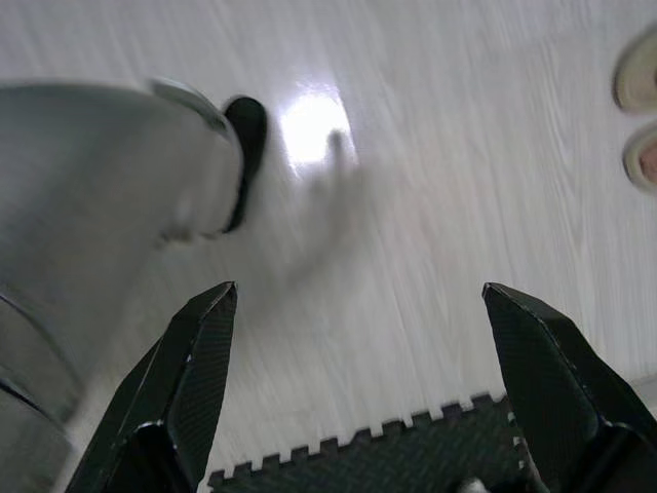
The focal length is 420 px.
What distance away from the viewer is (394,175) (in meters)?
0.623

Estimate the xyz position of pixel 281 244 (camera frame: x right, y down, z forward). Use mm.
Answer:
(-71, 6, 641)

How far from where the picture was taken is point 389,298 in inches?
26.28

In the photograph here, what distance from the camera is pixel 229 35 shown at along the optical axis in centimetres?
56.0

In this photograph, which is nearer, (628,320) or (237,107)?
(237,107)

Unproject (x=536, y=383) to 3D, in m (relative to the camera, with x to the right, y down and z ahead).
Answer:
(0.042, 0.029, 0.083)

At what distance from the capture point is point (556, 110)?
61.2 centimetres

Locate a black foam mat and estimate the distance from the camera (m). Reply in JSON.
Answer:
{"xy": [370, 452], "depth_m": 0.735}

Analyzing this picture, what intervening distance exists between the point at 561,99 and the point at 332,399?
0.592 meters

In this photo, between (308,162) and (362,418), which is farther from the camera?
(362,418)

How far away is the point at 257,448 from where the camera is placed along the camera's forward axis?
710mm

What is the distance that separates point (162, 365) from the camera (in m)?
0.076

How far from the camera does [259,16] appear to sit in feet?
1.827

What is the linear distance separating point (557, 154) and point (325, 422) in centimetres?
57.5

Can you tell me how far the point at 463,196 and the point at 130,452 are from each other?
24.77 inches

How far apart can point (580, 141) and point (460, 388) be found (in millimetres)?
444

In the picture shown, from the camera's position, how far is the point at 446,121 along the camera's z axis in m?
0.610
